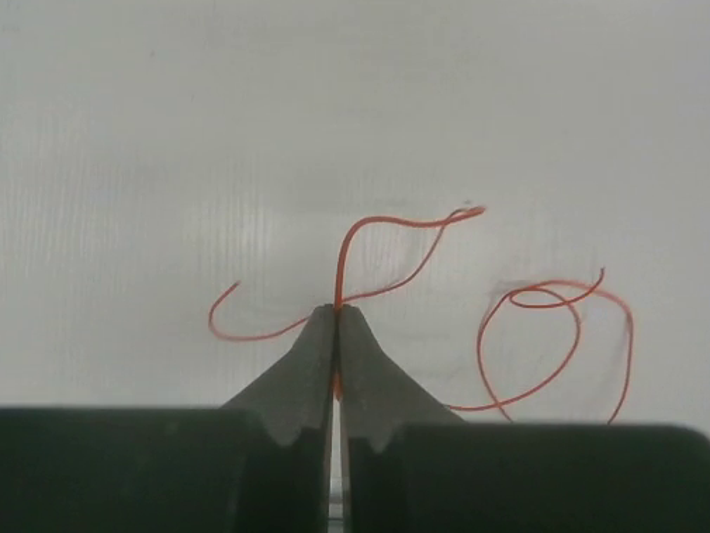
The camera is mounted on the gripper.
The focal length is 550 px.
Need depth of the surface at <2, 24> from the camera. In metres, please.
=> 0.322 metres
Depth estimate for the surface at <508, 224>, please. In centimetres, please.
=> 35.5 centimetres
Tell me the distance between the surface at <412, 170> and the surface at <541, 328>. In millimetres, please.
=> 133 millimetres
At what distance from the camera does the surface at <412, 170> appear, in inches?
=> 13.7 inches
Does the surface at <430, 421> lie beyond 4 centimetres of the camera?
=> yes
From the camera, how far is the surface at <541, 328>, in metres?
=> 0.361 metres
